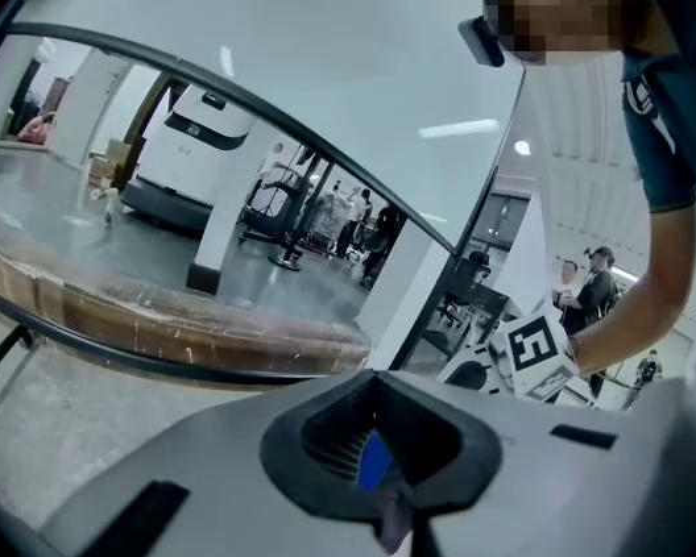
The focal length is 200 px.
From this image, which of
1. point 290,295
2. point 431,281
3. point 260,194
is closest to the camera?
point 431,281

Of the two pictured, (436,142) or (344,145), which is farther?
(436,142)

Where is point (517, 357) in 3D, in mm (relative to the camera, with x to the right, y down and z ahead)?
(182, 89, 164)

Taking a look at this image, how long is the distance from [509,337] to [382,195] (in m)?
0.296

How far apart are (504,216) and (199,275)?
6.130 m

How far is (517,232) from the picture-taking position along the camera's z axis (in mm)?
3848

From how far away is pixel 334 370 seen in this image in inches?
35.05

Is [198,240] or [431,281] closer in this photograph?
[431,281]

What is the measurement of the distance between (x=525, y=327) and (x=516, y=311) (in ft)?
4.574

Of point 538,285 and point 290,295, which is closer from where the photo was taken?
point 290,295

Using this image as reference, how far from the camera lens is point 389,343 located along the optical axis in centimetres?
97.6

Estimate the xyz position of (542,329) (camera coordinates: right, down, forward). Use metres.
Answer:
(0.204, 0.057, 0.151)

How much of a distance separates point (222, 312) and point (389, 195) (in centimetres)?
66.7

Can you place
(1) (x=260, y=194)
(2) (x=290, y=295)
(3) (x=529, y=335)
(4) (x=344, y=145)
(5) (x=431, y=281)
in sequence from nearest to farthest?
(3) (x=529, y=335) < (4) (x=344, y=145) < (5) (x=431, y=281) < (2) (x=290, y=295) < (1) (x=260, y=194)

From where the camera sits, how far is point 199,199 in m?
1.082

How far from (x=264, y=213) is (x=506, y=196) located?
19.390 ft

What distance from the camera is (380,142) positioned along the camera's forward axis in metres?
0.297

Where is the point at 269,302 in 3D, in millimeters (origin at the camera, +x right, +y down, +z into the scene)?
(-376, 113, 935)

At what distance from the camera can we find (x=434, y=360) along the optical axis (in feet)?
5.857

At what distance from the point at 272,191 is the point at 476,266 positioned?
3201 millimetres

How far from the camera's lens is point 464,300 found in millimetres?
1137

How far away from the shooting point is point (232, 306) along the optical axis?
28.89 inches

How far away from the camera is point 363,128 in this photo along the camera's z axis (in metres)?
0.275
